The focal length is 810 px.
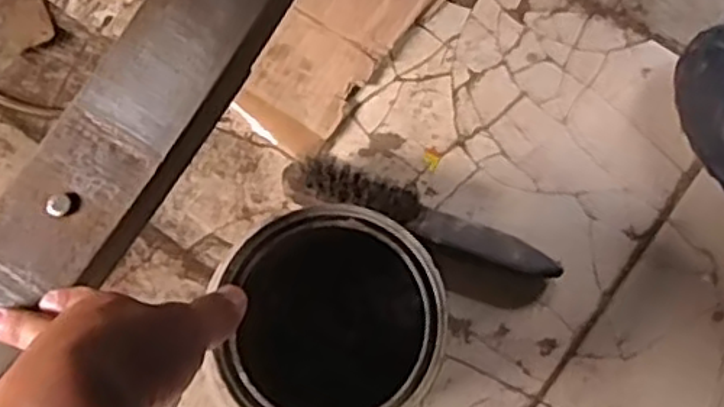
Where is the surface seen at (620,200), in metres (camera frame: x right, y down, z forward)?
(0.220, -0.002, 0.678)

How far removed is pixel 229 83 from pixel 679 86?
0.41m

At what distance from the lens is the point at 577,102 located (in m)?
0.70

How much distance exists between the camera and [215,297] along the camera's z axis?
38.7cm

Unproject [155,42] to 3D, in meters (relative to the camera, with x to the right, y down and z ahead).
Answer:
(-0.116, -0.091, 0.459)

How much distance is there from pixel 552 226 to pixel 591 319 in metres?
0.08

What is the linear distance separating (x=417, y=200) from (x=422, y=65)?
0.12 metres

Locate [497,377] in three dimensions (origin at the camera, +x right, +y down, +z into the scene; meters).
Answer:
(0.110, 0.140, 0.660)

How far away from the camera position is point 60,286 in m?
0.44

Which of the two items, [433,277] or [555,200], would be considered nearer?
[433,277]

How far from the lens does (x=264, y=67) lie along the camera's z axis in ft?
2.34

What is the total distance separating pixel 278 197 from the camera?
698 mm

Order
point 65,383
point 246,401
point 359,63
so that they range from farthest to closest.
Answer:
point 359,63 → point 246,401 → point 65,383

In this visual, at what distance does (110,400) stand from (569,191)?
488mm

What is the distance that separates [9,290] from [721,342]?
522mm

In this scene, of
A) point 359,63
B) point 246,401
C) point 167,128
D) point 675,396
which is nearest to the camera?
point 167,128

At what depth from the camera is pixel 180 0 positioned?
0.46 metres

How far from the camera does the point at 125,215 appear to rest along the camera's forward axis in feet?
1.47

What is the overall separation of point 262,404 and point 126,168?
0.573 ft

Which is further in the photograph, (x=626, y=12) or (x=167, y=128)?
(x=626, y=12)

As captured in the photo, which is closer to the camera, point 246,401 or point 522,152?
point 246,401

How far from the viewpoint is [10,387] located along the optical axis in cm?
27.9

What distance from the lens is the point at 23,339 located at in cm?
41.5
